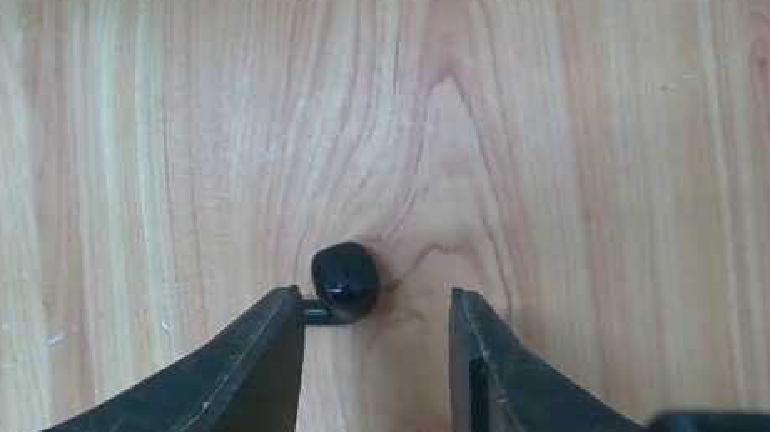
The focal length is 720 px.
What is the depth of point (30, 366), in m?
0.193
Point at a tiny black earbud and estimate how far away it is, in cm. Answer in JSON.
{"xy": [346, 271], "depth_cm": 16.1}
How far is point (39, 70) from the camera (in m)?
0.197
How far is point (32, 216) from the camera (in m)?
0.195
